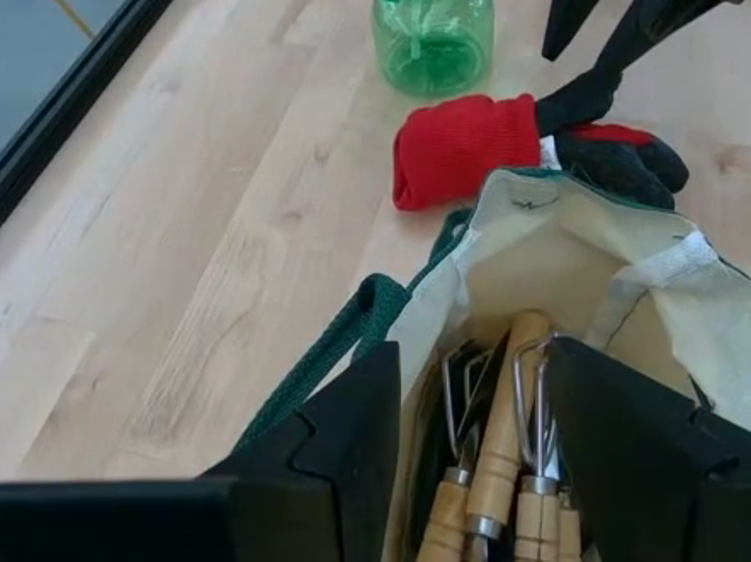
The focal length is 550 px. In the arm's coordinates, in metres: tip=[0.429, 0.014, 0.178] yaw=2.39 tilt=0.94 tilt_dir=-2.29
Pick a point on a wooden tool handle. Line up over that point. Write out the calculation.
Wooden tool handle: pixel (500, 452)
Going straight down, the gripper lands at: (463, 489)
Gap right in the image ~ 0.015 m
Gap up in the image ~ 0.011 m
Image right, in the arm's axes = (cos(yaw), sin(yaw)) = (cos(2.39), sin(2.39)) = (-0.731, 0.683)
Image up, in the arm's axes = (-sin(yaw), cos(yaw)) = (-0.683, -0.731)
Move = gap right * image right + gap up * image up = 0.015 * (-0.731, 0.683) + 0.011 * (-0.683, -0.731) = (-0.018, 0.002) m
Goal = tip + move = (0.429, 0.014) + (-0.018, 0.002) = (0.411, 0.016) m
Length of the move = sqrt((-0.018)**2 + 0.002**2) = 0.018 m
Lined up before moving (within 0.02 m)? 0.018 < 0.02, so yes
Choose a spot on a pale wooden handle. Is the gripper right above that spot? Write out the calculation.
Pale wooden handle: pixel (537, 505)
Going straight down, the gripper lands at: (463, 489)
Gap right in the image ~ 0.027 m
Gap up in the image ~ -0.006 m
Image right, in the arm's axes = (cos(yaw), sin(yaw)) = (cos(2.39), sin(2.39)) = (-0.731, 0.683)
Image up, in the arm's axes = (-sin(yaw), cos(yaw)) = (-0.683, -0.731)
Move = gap right * image right + gap up * image up = 0.027 * (-0.731, 0.683) + (-0.006) * (-0.683, -0.731) = (-0.016, 0.023) m
Goal = tip + move = (0.429, 0.014) + (-0.016, 0.023) = (0.413, 0.037) m
Length of the move = sqrt((-0.016)**2 + 0.023**2) = 0.028 m
Lined up (within 0.02 m)? 0.028 >= 0.02, so no
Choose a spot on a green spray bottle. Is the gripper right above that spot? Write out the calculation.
Green spray bottle: pixel (432, 0)
Going straight down, the gripper lands at: (463, 489)
Gap right in the image ~ -0.005 m
Gap up in the image ~ 0.300 m
Image right, in the arm's axes = (cos(yaw), sin(yaw)) = (cos(2.39), sin(2.39)) = (-0.731, 0.683)
Image up, in the arm's axes = (-sin(yaw), cos(yaw)) = (-0.683, -0.731)
Move = gap right * image right + gap up * image up = -0.005 * (-0.731, 0.683) + 0.300 * (-0.683, -0.731) = (-0.201, -0.223) m
Goal = tip + move = (0.429, 0.014) + (-0.201, -0.223) = (0.228, -0.209) m
Length of the move = sqrt((-0.201)**2 + (-0.223)**2) = 0.300 m
Lined up (within 0.02 m)? 0.300 >= 0.02, so no
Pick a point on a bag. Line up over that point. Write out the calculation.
Bag: pixel (563, 250)
Going straight down, the gripper lands at: (463, 489)
Gap right in the image ~ 0.038 m
Gap up in the image ~ 0.069 m
Image right, in the arm's axes = (cos(yaw), sin(yaw)) = (cos(2.39), sin(2.39)) = (-0.731, 0.683)
Image up, in the arm's axes = (-sin(yaw), cos(yaw)) = (-0.683, -0.731)
Move = gap right * image right + gap up * image up = 0.038 * (-0.731, 0.683) + 0.069 * (-0.683, -0.731) = (-0.075, -0.024) m
Goal = tip + move = (0.429, 0.014) + (-0.075, -0.024) = (0.354, -0.010) m
Length of the move = sqrt((-0.075)**2 + (-0.024)**2) = 0.079 m
Lined up before moving (within 0.02 m)? 0.079 >= 0.02, so no
